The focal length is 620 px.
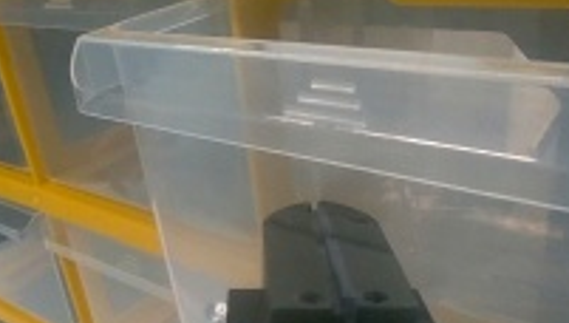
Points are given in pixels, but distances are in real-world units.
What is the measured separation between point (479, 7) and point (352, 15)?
26 mm

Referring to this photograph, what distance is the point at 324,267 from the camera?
9.4 cm

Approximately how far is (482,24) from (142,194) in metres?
0.136

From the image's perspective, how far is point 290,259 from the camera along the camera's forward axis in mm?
96

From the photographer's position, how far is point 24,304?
32.7 cm

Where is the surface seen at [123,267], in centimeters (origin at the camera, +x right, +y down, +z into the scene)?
(-6.2, 4.1, 23.3)

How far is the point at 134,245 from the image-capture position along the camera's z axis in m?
0.225

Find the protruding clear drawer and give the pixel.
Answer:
(510, 114)

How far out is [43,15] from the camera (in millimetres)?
192

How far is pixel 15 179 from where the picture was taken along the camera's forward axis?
0.264 m

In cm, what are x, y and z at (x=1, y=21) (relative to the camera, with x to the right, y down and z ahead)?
(-9.3, -4.6, 20.4)

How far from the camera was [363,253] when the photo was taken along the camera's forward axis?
0.320ft

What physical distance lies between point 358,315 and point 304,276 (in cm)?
1.3

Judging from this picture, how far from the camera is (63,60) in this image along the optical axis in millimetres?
216
